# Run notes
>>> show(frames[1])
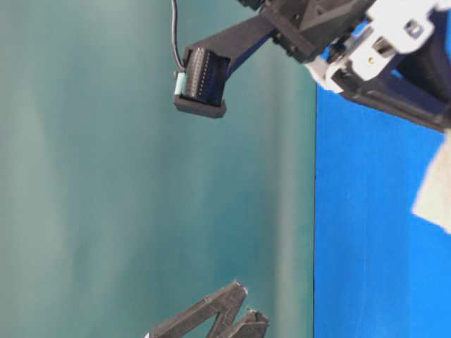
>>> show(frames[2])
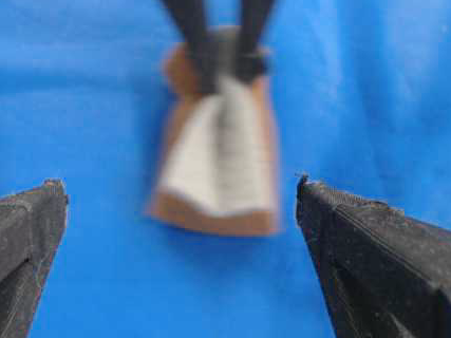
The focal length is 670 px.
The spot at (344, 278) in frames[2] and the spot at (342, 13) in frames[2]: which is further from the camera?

The spot at (342, 13) in frames[2].

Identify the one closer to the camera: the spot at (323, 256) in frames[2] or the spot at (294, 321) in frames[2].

The spot at (323, 256) in frames[2].

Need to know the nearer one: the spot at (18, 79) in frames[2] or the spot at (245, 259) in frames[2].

The spot at (245, 259) in frames[2].

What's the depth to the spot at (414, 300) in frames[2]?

0.101 m.

